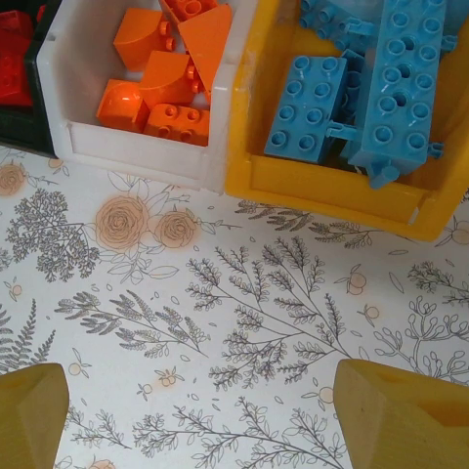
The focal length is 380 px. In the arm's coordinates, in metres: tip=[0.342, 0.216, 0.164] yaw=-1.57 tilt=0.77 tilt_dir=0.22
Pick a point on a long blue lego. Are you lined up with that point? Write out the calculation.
Long blue lego: at (312, 97)
Spot straight below the gripper: (250, 363)
Gap right in the picture: about 0.048 m
Gap up in the picture: about 0.144 m
Picture right, in the arm's axes = (cos(yaw), sin(yaw)) = (cos(-1.57), sin(-1.57)) = (0.001, -1.000)
Picture up, in the arm's axes = (-sin(yaw), cos(yaw)) = (1.000, 0.001)
Move = gap right * picture right + gap up * picture up = 0.048 * (0.001, -1.000) + 0.144 * (1.000, 0.001) = (0.144, -0.048) m
Target = tip + move = (0.342, 0.216) + (0.144, -0.048) = (0.486, 0.168) m
Length of the move = sqrt(0.144^2 + (-0.048)^2) = 0.152 m
Lined up (within 0.02 m)? 0.152 >= 0.02, so no
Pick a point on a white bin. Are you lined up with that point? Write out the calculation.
White bin: at (77, 59)
Spot straight below the gripper: (250, 363)
Gap right in the picture: about -0.094 m
Gap up in the picture: about 0.188 m
Picture right, in the arm's axes = (cos(yaw), sin(yaw)) = (cos(-1.57), sin(-1.57)) = (0.001, -1.000)
Picture up, in the arm's axes = (-sin(yaw), cos(yaw)) = (1.000, 0.001)
Move = gap right * picture right + gap up * picture up = -0.094 * (0.001, -1.000) + 0.188 * (1.000, 0.001) = (0.188, 0.094) m
Target = tip + move = (0.342, 0.216) + (0.188, 0.094) = (0.530, 0.310) m
Length of the move = sqrt(0.188^2 + 0.094^2) = 0.210 m
Lined up (within 0.02 m)? 0.210 >= 0.02, so no
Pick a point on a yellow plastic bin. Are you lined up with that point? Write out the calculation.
Yellow plastic bin: at (413, 207)
Spot straight below the gripper: (250, 363)
Gap right in the picture: about 0.093 m
Gap up in the picture: about 0.076 m
Picture right, in the arm's axes = (cos(yaw), sin(yaw)) = (cos(-1.57), sin(-1.57)) = (0.001, -1.000)
Picture up, in the arm's axes = (-sin(yaw), cos(yaw)) = (1.000, 0.001)
Move = gap right * picture right + gap up * picture up = 0.093 * (0.001, -1.000) + 0.076 * (1.000, 0.001) = (0.076, -0.093) m
Target = tip + move = (0.342, 0.216) + (0.076, -0.093) = (0.418, 0.123) m
Length of the move = sqrt(0.076^2 + (-0.093)^2) = 0.120 m
Lined up (within 0.02 m)? 0.120 >= 0.02, so no
